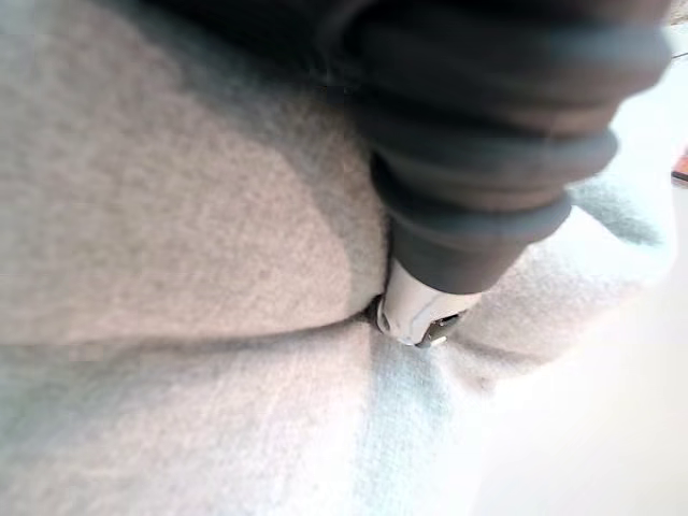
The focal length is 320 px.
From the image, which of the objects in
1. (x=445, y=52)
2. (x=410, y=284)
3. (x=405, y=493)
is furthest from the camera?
(x=405, y=493)

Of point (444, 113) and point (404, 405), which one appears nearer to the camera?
point (444, 113)

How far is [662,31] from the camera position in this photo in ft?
0.155

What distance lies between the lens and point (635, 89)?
0.050 m

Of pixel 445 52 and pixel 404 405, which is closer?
pixel 445 52

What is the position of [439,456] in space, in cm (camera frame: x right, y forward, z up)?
(2.6, 9.7, -5.7)

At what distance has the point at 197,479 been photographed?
0.068 m

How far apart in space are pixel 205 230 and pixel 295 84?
0.106ft

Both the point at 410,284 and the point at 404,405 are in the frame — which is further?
the point at 404,405

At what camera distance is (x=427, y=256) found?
0.068 metres

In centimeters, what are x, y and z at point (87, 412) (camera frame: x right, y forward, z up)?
(-4.9, 6.0, -2.7)

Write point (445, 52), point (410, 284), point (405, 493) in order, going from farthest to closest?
point (405, 493) > point (410, 284) > point (445, 52)

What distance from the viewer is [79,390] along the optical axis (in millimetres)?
61

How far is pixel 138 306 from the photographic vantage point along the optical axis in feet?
0.204

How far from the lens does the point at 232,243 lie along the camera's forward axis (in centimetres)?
6.5

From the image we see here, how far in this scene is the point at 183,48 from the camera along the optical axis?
5.1 cm

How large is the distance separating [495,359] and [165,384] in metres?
0.092

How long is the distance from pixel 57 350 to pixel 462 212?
0.083 metres

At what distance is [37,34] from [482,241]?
3.03 inches

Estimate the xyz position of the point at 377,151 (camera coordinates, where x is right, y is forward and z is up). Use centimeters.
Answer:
(0.5, 6.5, 2.3)

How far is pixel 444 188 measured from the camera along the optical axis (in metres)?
0.062

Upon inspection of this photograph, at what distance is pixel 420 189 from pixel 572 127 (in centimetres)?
2.6
